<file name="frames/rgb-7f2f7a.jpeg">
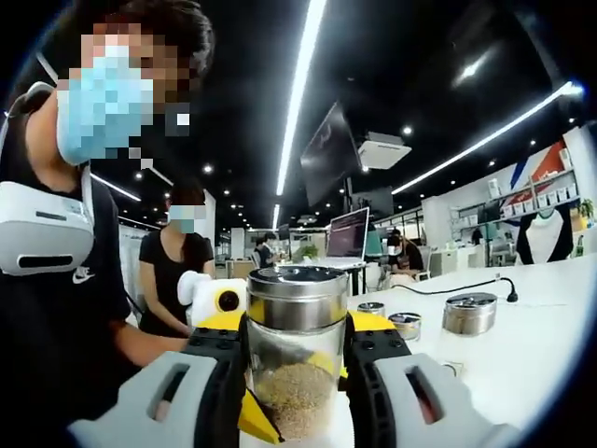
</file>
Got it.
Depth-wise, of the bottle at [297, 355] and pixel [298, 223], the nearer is the bottle at [297, 355].
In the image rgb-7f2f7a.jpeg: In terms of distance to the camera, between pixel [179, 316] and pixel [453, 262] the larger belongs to pixel [453, 262].
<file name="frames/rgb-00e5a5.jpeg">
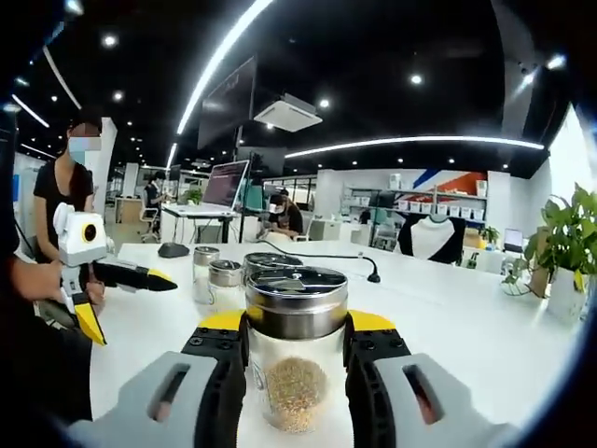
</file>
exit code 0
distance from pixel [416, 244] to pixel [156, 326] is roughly 1.24 m
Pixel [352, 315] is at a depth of 0.09 m.
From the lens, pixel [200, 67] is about 2.06 m away.
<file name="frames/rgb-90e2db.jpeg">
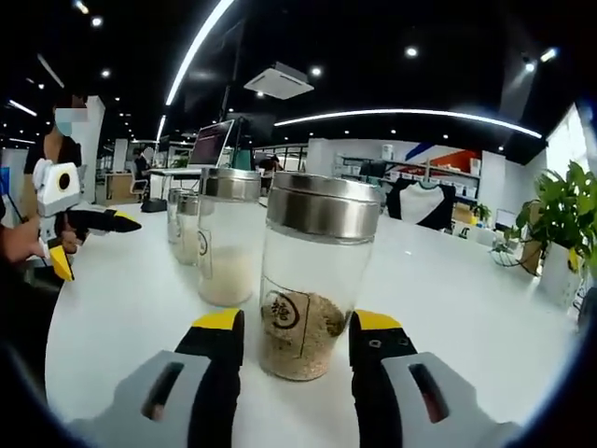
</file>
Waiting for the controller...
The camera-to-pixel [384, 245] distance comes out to 0.44 m.
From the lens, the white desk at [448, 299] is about 0.20 m away.
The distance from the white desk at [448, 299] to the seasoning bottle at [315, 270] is 0.26 m.
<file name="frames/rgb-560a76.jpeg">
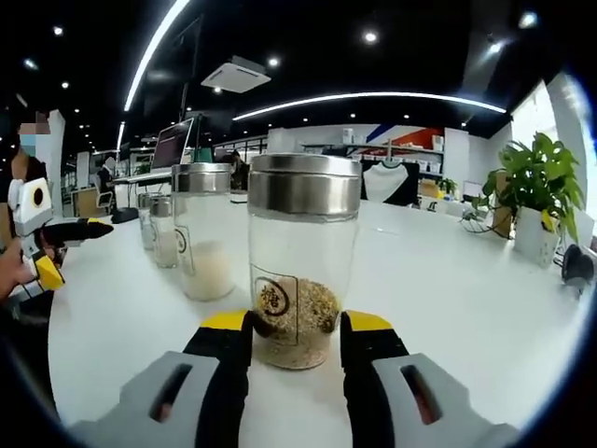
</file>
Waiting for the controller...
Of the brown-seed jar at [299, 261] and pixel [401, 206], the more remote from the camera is pixel [401, 206].
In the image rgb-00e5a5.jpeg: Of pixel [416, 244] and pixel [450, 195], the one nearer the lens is pixel [416, 244].
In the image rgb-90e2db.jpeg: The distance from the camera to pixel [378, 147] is 5.07 m.
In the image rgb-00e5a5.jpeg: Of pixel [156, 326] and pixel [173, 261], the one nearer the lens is pixel [156, 326].
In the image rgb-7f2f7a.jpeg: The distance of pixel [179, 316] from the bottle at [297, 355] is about 0.90 m.
